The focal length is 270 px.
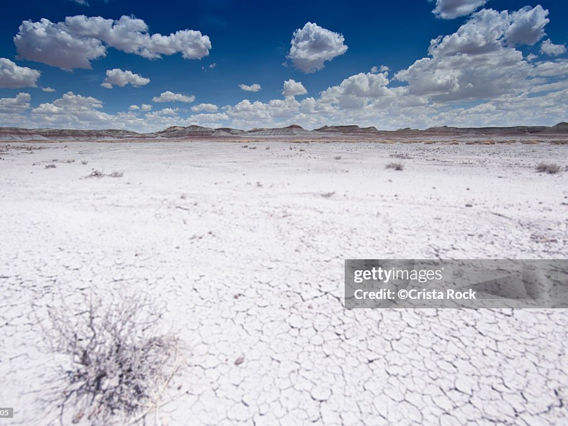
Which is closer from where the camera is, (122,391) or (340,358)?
(122,391)

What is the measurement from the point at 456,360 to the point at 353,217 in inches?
165

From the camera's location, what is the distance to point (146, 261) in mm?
4629

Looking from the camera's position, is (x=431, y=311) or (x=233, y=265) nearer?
(x=431, y=311)

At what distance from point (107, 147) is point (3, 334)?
49085mm

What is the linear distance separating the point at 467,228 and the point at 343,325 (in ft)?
14.4

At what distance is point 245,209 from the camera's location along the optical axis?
755 cm

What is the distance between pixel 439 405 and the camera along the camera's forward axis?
235 centimetres

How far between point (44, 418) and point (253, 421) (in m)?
1.73

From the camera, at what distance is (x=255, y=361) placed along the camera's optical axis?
2.77 m

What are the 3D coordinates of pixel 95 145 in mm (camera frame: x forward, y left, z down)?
(54430, 38949, -14030)

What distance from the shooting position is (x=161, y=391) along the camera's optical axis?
240 centimetres

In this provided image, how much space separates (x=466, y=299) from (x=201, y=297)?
144 inches

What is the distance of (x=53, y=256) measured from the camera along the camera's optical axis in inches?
183

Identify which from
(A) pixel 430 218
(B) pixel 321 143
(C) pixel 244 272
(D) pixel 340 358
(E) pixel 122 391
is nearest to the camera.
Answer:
(E) pixel 122 391

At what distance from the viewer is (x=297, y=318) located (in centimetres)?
334

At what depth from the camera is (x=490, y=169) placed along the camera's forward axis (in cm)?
1462

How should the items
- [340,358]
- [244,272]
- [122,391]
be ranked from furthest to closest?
[244,272] → [340,358] → [122,391]

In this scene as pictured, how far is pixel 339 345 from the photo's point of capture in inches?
116

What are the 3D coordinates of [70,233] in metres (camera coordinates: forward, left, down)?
(5.65, 4.59, 0.43)

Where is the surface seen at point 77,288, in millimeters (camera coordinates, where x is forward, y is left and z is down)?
(3800, 2974, 1088)

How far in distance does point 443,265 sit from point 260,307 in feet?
10.3

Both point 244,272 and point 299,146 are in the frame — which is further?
point 299,146
